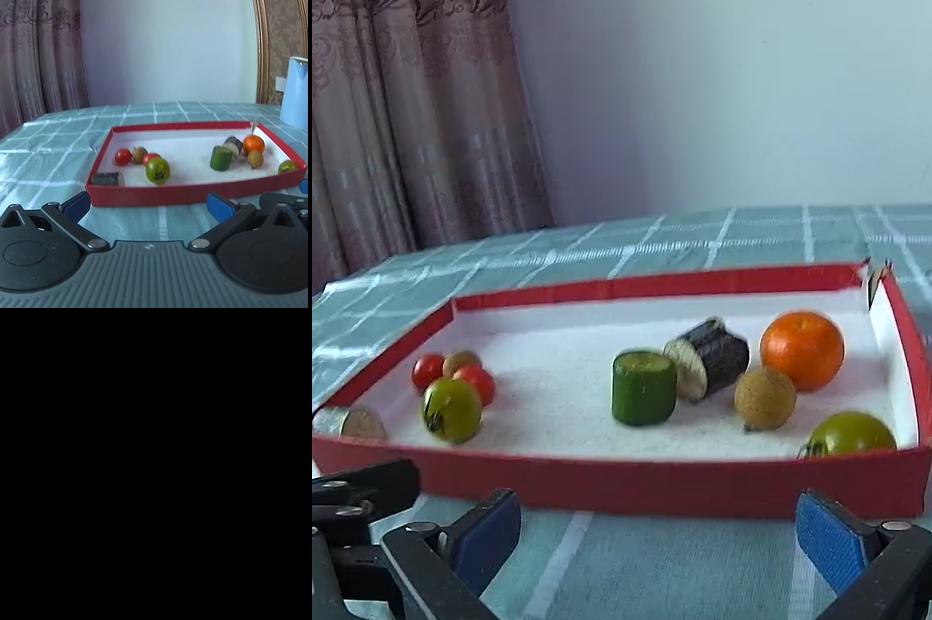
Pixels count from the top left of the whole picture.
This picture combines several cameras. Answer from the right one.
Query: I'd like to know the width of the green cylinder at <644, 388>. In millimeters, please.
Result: 32 millimeters
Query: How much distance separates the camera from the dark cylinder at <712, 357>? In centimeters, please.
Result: 26.7 centimeters
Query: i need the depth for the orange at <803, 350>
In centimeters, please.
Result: 26.0 centimeters
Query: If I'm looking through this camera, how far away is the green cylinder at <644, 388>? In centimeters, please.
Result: 26.1 centimeters
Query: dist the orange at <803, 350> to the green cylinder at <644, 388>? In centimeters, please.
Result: 8.1 centimeters
